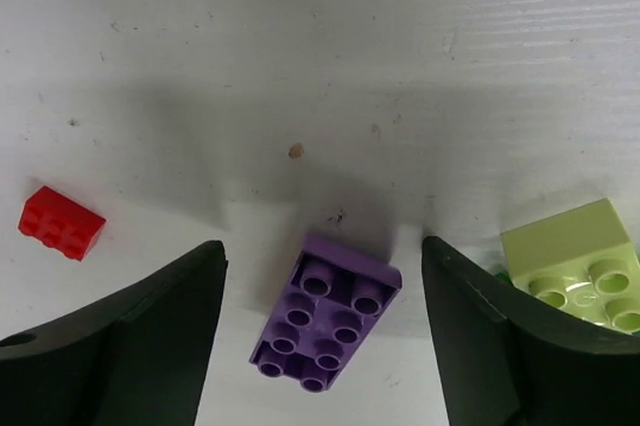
Operator: Work out how far the white bench at (314, 18) is from the tiny red brick at (62, 221). No need to be exact. Say it as you would aloud.
Robot: one hundred twelve millimetres
Operator: Can you estimate how wide the tiny red brick at (62, 221) actually is? No need to be exact. Say it as you would aloud.
Robot: twenty-five millimetres
Operator: Does the pale yellow brick at (575, 261) or the tiny red brick at (62, 221) sit farther from the camera?
Robot: the tiny red brick
Operator: Tell me the distance between the pale yellow brick at (575, 261) and the purple brick at (325, 313). No need to be exact. Say it as you would aloud.
Robot: seventy-four millimetres
Operator: How far away from the viewer does the white bench at (314, 18) sit? No need to be exact. Say it as you would aloud.
Robot: one hundred fifteen millimetres
